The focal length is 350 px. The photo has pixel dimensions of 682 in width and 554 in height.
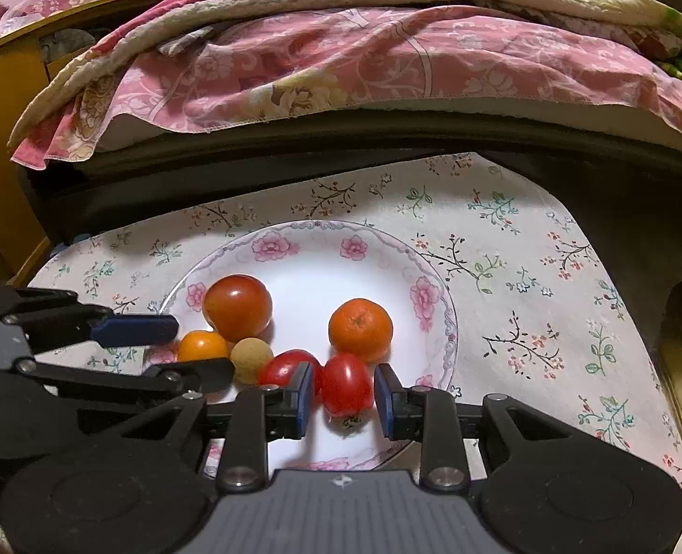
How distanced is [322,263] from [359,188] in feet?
0.308

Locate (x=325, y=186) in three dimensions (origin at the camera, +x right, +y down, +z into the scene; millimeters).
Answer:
(-14, -81, 307)

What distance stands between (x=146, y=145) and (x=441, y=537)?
38.9 cm

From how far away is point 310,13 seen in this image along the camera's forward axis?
253 millimetres

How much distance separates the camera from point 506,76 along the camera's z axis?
0.237m

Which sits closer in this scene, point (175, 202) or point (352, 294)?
point (352, 294)

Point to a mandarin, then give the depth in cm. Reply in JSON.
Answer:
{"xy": [360, 328], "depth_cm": 18.2}

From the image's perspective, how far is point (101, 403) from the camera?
0.092 m

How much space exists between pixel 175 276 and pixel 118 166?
16.8 cm

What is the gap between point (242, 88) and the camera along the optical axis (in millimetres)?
262

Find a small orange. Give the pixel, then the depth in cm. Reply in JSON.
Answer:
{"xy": [202, 345], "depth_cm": 18.2}

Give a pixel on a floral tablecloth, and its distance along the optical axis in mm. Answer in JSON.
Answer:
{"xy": [551, 292], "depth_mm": 218}

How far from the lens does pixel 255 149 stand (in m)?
0.300

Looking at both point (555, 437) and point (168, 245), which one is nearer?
point (555, 437)

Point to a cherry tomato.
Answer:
(287, 365)

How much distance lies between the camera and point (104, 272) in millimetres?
290

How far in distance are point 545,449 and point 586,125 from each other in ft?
1.113

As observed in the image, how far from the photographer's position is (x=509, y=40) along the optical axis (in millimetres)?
232

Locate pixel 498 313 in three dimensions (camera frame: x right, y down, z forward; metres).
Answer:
(0.104, 0.023, 0.215)

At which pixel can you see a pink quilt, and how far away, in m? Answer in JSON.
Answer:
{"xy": [339, 71], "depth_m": 0.241}

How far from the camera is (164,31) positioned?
0.237 metres

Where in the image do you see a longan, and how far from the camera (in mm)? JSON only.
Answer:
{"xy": [254, 351], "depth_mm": 186}
